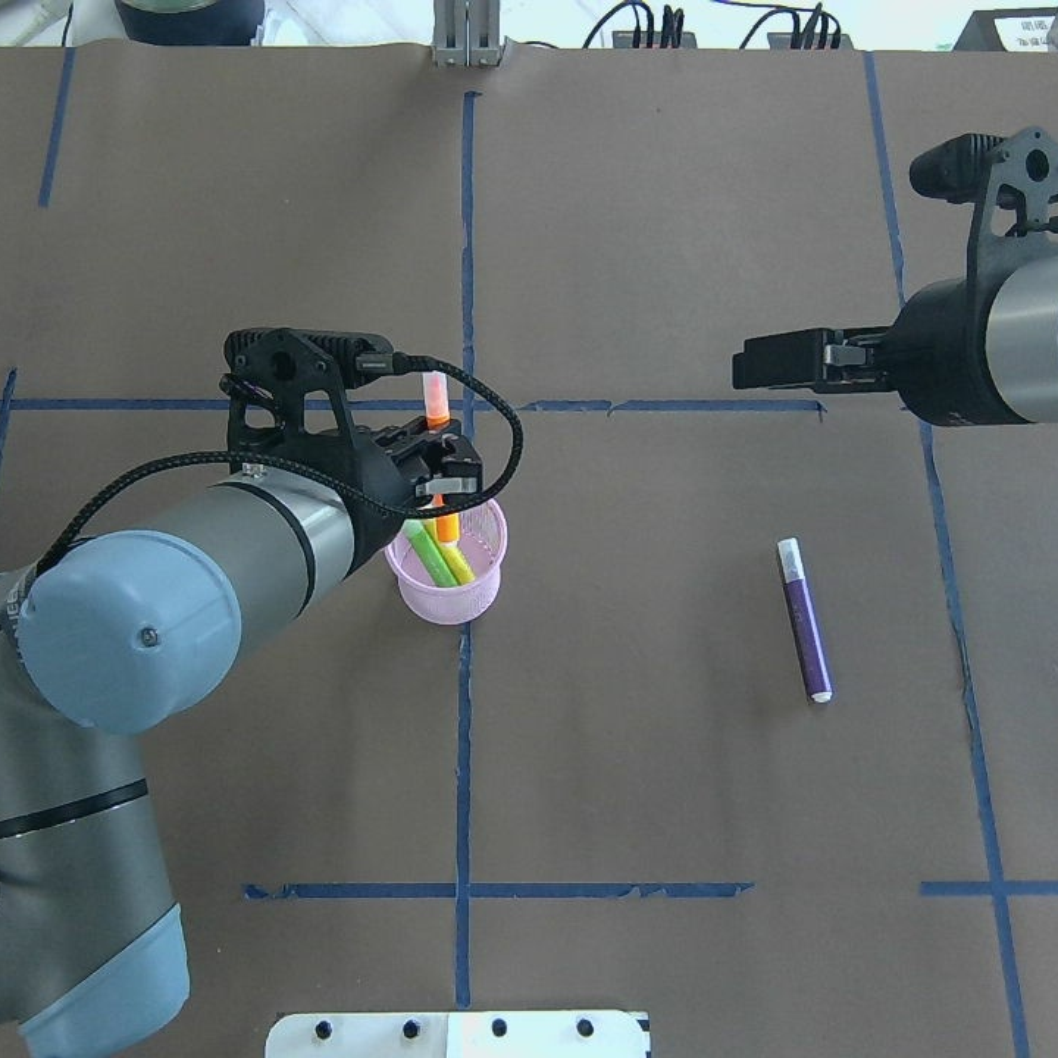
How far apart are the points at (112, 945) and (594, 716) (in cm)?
42.9
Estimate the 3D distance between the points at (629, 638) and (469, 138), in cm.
51.4
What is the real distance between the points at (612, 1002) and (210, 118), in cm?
87.1
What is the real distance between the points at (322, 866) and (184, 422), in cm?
39.1
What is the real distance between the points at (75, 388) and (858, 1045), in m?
0.808
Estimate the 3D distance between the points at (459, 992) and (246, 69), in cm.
87.1
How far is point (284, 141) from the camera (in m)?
0.991
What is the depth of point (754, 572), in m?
0.848
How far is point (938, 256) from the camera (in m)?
0.959
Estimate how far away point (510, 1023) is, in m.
0.711
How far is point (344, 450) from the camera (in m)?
0.509
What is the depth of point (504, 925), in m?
0.749
